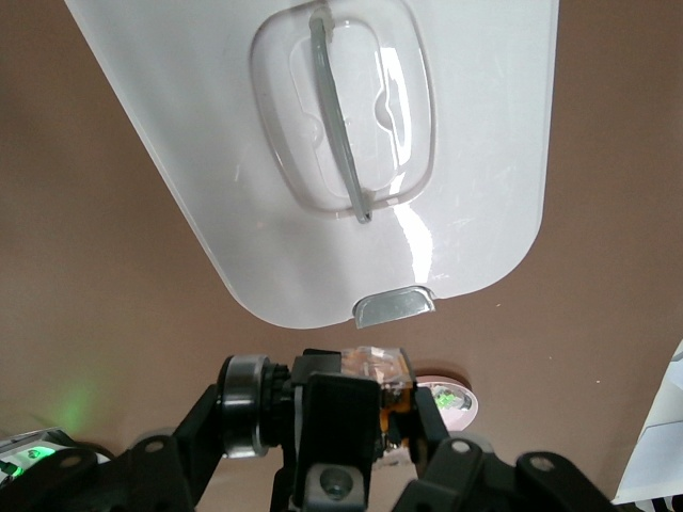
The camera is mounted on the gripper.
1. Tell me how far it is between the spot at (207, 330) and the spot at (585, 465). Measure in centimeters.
85.7 centimeters
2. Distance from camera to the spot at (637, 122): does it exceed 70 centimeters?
No
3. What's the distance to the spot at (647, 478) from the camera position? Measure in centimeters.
96.5 centimeters
